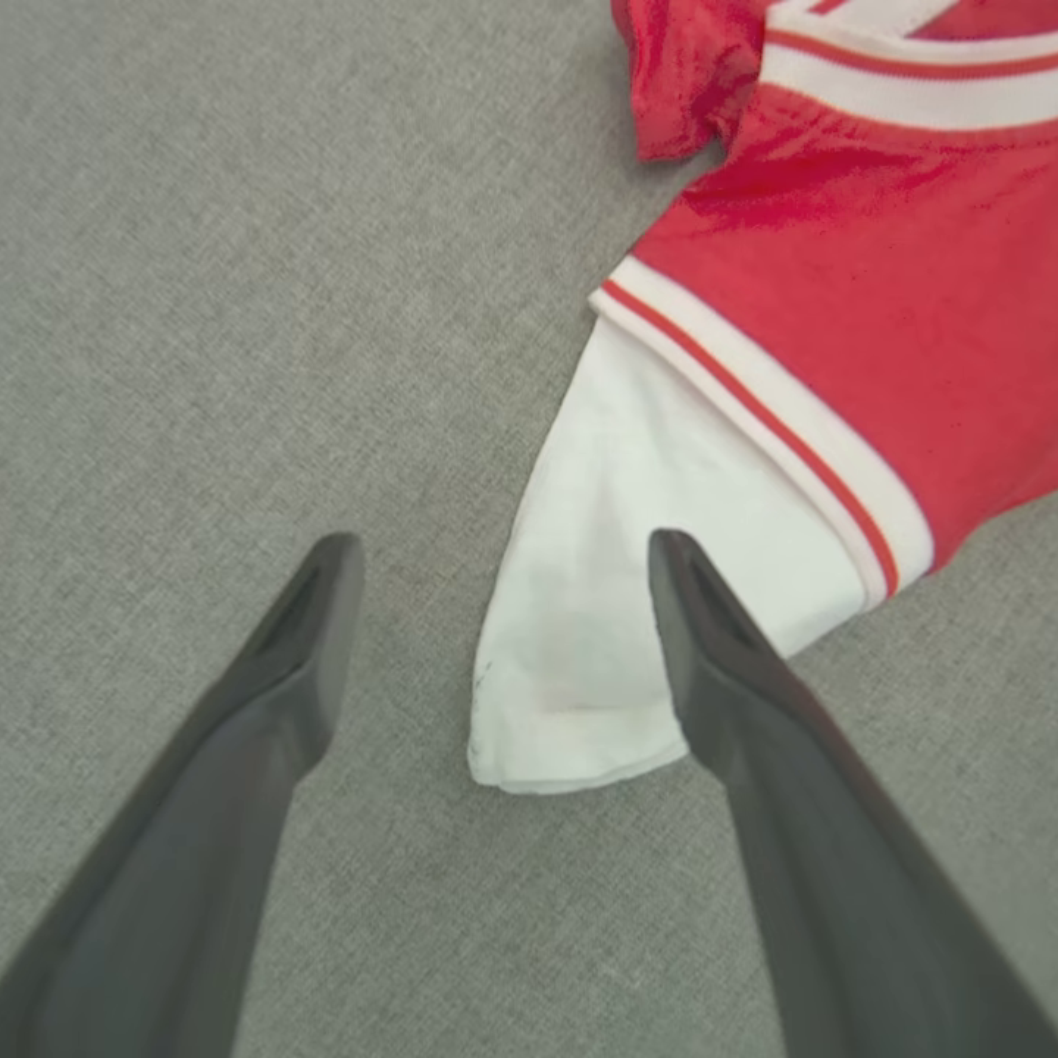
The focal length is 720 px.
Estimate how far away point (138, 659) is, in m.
0.178
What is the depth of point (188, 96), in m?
0.199
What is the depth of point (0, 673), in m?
0.179
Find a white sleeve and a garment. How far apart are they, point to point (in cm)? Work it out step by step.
White sleeve: pixel (647, 465), depth ~ 17.2 cm
Garment: pixel (1005, 225), depth ~ 15.8 cm
Offset across the image ~ 9.5 cm
Depth offset = 17.2 - 15.8 = 1.4 cm
Total distance = sqrt(offset across the image**2 + depth offset**2) = sqrt(9.5**2 + 1.4**2) = 9.6 cm
